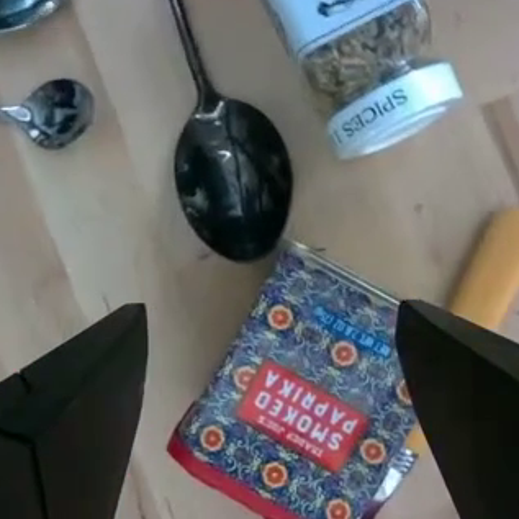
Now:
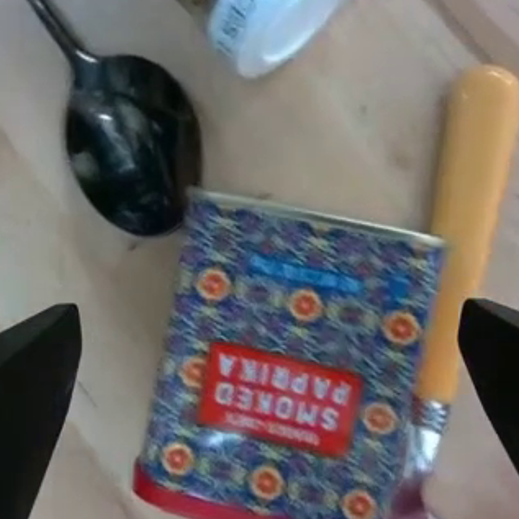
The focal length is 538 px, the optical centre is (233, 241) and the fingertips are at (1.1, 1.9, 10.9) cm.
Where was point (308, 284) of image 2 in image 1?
[351, 339]
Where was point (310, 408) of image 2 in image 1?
[323, 429]
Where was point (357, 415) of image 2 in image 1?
[357, 444]
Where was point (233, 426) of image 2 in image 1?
[261, 426]
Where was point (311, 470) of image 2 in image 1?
[310, 475]
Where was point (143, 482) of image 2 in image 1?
[179, 447]
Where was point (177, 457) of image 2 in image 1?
[212, 437]
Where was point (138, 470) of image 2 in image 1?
[176, 436]
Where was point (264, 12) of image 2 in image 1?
[379, 127]
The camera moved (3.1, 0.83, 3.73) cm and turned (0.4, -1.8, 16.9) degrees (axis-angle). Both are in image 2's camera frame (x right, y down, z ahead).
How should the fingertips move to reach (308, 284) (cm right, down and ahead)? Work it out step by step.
In image 1: (351, 339)
Lens distortion: small
Corrected for the turn = (351, 339) rotated by (-0.4, 1.8, -16.9) degrees = (393, 302)
Shift in x = 393 − 308 = 85 px
Pixels from centre = 393 − 233 = 160 px
Depth = (focal length × move right − pixels from centre × move ahead) / shift = (538 × 3.1 − 160 × 3.73) / 85 = (1667.8 − 596.8) / 85 = 1071 / 85 = 12.6 cm
Right of the camera = (x − centre x) × depth / focal length = (308 − 233) × 12.6 / 538 = 1.8 cm
Down from the camera = (y − centre y) × depth / focal length = (284 − 241) × 12.6 / 538 = 1.0 cm
From the fingertips = (right, down, depth) − fingertips = (1.8, 1.0, 12.6) − (1.1, 1.9, 10.9) = (0.7, -0.9, 1.7) cm
Would closing now pinch that exact spot? no
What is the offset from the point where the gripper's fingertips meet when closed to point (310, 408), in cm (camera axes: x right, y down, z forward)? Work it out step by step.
In image 1: (323, 429)
Lens distortion: small
Corrected for the turn = (323, 429) rotated by (-0.4, 1.8, -16.9) degrees = (392, 397)
Shift in x = 392 − 310 = 82 px
Pixels from centre = 392 − 233 = 159 px
Depth = (focal length × move right − pixels from centre × move ahead) / shift = (538 × 3.1 − 159 × 3.73) / 82 = (1667.8 − 593.07) / 82 = 1074.73 / 82 = 13.1 cm
Right of the camera = (x − centre x) × depth / focal length = (310 − 233) × 13.1 / 538 = 1.9 cm
Down from the camera = (y − centre y) × depth / focal length = (408 − 241) × 13.1 / 538 = 4.1 cm
From the fingertips = (right, down, depth) − fingertips = (1.9, 4.1, 13.1) − (1.1, 1.9, 10.9) = (0.8, 2.2, 2.2) cm
Would closing now pinch that exact spot? no
